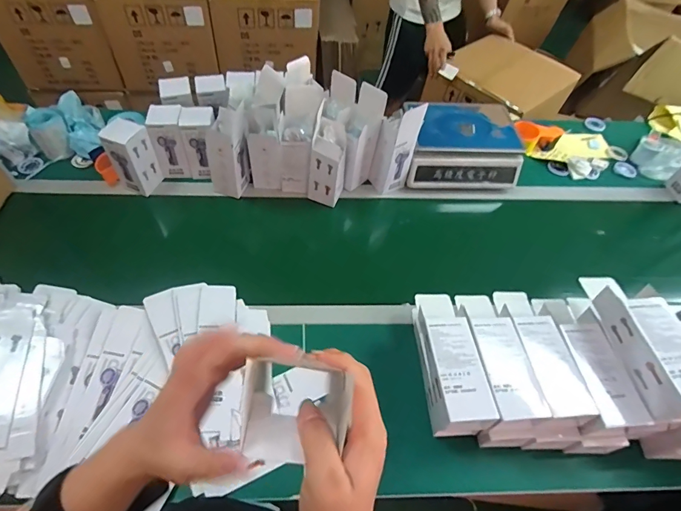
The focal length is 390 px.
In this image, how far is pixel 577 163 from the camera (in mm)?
1120

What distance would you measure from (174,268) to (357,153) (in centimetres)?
60.5

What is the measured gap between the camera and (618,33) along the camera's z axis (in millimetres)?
1676

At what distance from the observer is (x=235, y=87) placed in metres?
0.889

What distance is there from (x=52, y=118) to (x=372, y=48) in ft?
6.733

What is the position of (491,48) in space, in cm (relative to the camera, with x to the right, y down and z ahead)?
(54.4, -75.9, 145.6)

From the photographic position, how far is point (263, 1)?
128.2 cm

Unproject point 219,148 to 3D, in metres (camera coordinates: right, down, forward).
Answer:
(-0.264, -0.231, 0.814)

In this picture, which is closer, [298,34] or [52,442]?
[52,442]

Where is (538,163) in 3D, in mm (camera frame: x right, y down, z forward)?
(551, -260, 1130)

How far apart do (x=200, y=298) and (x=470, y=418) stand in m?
0.529

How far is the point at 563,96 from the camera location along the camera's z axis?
4.757ft

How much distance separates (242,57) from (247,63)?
2.9 cm

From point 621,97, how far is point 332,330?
1666mm

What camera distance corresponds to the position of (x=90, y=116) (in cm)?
98.4

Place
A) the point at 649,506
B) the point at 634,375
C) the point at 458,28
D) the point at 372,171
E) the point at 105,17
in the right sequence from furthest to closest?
the point at 458,28
the point at 105,17
the point at 649,506
the point at 372,171
the point at 634,375

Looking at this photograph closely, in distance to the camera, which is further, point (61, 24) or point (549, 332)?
point (61, 24)

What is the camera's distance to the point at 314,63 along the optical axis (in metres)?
1.471

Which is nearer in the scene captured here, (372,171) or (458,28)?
(372,171)

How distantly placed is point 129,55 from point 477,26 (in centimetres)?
137.4

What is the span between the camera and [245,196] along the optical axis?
3.237ft

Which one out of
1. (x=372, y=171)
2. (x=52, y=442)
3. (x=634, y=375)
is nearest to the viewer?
(x=52, y=442)

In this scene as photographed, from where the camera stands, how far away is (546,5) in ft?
6.957
